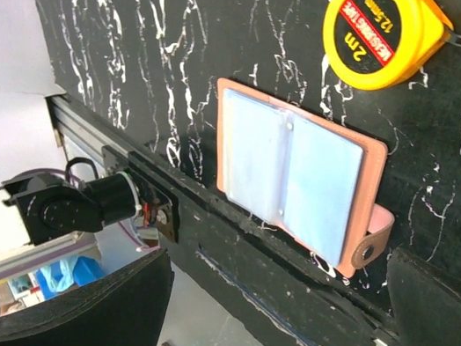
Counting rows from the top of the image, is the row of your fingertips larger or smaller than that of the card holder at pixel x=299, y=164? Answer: larger
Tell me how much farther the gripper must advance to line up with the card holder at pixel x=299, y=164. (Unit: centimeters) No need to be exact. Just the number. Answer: 12
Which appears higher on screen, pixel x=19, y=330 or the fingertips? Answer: the fingertips
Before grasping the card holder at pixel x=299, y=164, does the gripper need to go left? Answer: nope
